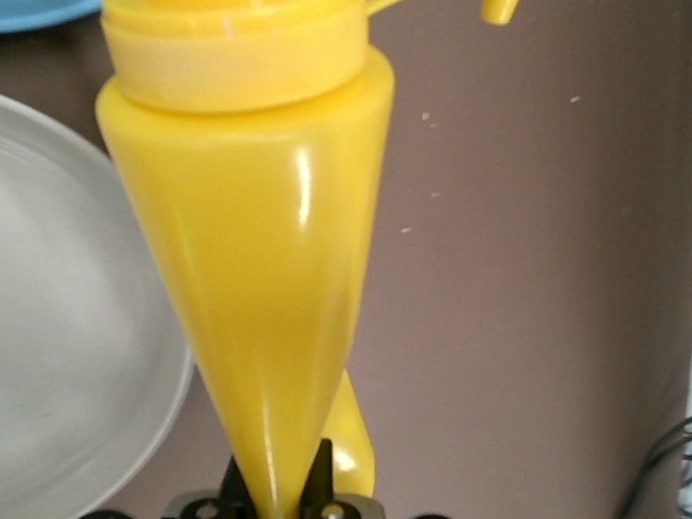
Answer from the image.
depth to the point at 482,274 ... 33.6 cm
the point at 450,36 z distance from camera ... 26.8 cm
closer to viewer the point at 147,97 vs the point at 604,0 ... The point at 147,97
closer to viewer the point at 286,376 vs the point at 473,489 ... The point at 286,376
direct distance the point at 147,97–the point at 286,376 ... 4.9 cm
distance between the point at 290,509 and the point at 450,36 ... 22.6 cm
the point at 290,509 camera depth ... 12.4 cm
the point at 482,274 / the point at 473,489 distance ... 18.2 cm
